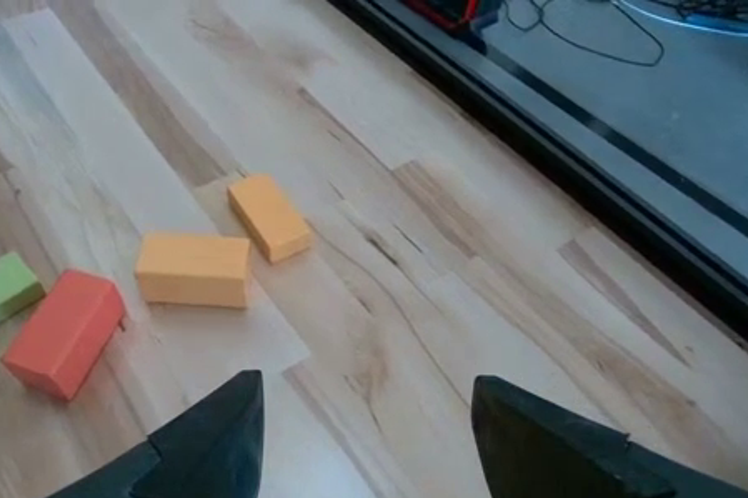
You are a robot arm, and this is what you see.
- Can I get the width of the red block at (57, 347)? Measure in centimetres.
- 3.8 centimetres
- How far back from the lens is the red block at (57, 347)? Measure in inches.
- 10.5 inches
